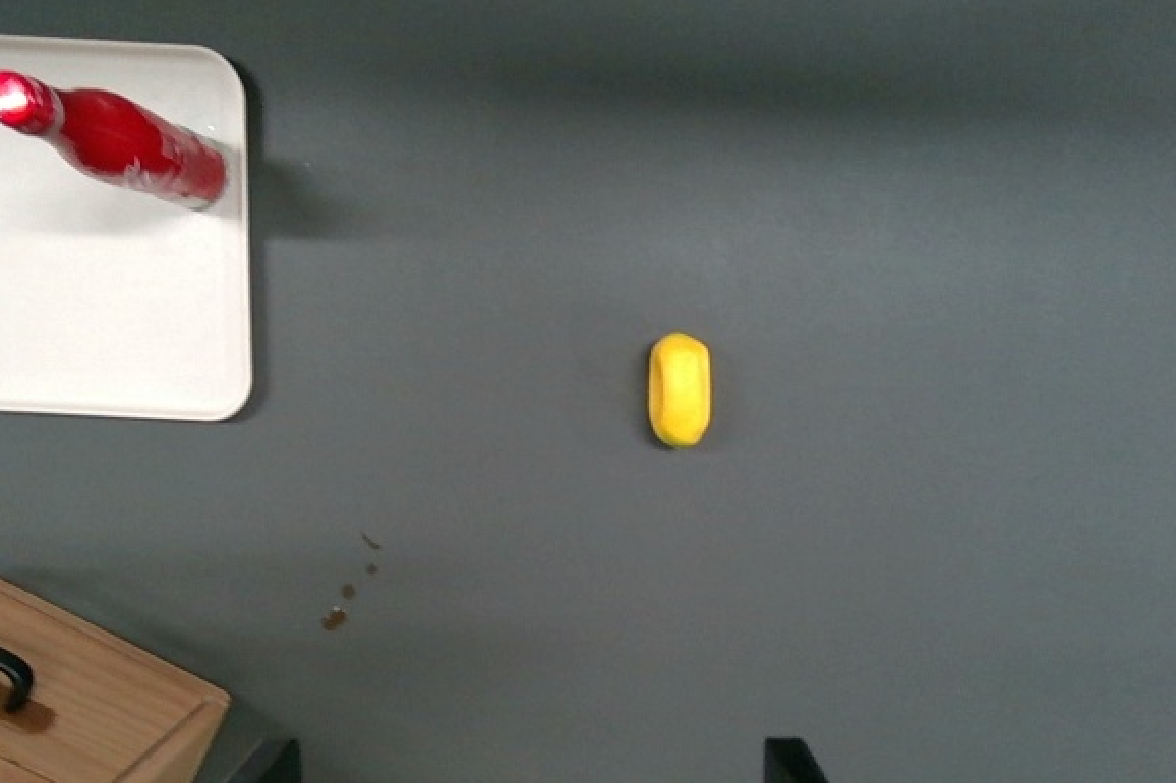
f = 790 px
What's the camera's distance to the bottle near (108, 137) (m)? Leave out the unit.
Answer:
0.444
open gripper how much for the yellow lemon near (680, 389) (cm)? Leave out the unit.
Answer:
4.7
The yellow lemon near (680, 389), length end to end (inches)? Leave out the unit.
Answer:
3.3
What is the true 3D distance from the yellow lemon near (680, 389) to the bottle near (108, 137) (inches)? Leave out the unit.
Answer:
15.1
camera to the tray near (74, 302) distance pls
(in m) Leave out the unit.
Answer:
0.589
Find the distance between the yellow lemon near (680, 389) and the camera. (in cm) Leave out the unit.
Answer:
55.6
